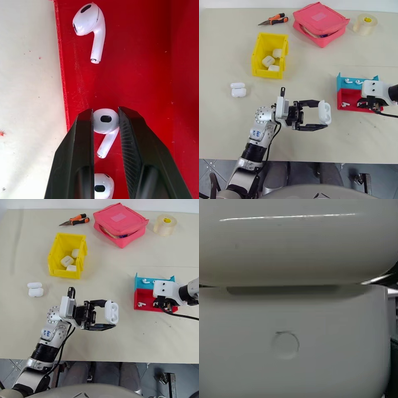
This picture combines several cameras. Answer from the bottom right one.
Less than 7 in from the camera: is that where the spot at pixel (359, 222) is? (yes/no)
yes
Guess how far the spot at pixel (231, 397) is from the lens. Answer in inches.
Maybe 3.3 in.
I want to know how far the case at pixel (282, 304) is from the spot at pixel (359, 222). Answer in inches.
~0.9 in
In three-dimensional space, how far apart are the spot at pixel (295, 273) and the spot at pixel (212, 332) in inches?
0.9 in or so.
